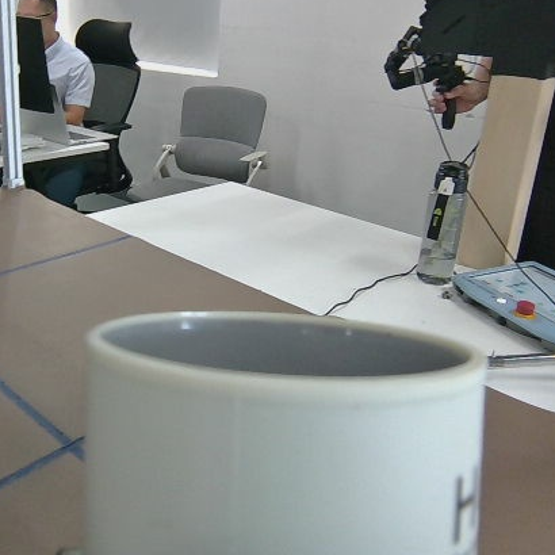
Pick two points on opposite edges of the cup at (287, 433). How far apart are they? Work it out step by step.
True size ≈ 7.9 cm
Endpoints: (87, 433), (481, 433)
Apparent size = 481 - 87 = 394 px
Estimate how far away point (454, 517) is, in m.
0.117
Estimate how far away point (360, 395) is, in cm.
11.0
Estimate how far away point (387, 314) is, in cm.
110.6
